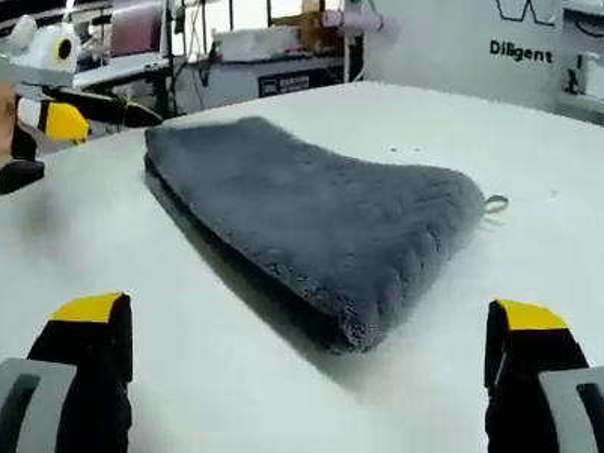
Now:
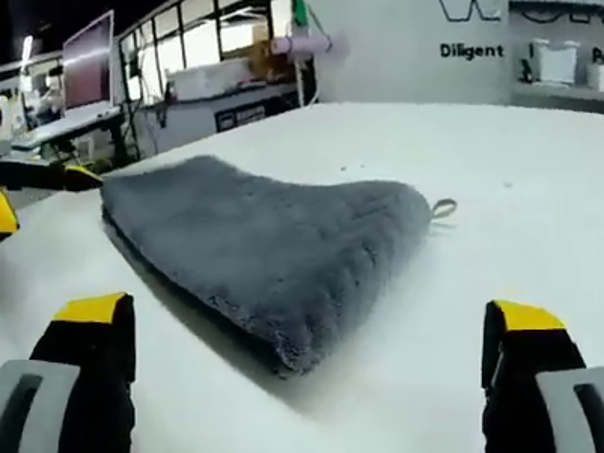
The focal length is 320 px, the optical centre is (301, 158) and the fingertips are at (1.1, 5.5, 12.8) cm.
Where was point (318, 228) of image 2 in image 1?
[382, 207]
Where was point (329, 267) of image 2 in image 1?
[398, 247]
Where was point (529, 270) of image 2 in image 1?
[569, 279]
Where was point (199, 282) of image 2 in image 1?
[261, 245]
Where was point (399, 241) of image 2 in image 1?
[460, 231]
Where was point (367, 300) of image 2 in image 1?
[425, 285]
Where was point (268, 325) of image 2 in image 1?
[336, 299]
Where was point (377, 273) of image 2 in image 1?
[439, 258]
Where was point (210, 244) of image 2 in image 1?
[264, 210]
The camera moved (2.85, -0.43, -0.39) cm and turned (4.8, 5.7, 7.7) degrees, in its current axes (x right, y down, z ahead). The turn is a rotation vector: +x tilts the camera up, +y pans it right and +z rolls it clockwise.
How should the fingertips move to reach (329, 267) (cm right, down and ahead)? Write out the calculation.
Same point in image 1: (398, 247)
Lens distortion: too large to triangulate
Depth ≈ 17.5 cm
Right of the camera ≈ 1.5 cm
Down from the camera ≈ 6.2 cm
From the fingertips = (right, down, depth) - fingertips = (1.5, 6.2, 17.5) - (1.1, 5.5, 12.8) = (0.4, 0.7, 4.7) cm
Between the fingers? no
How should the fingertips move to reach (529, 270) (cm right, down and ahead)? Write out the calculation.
Same point in image 1: (569, 279)
Lens distortion: too large to triangulate
Depth ≈ 18.6 cm
Right of the camera ≈ 17.2 cm
Down from the camera ≈ 8.4 cm
From the fingertips = (right, down, depth) - fingertips = (17.2, 8.4, 18.6) - (1.1, 5.5, 12.8) = (16.1, 2.9, 5.8) cm
Between the fingers? no
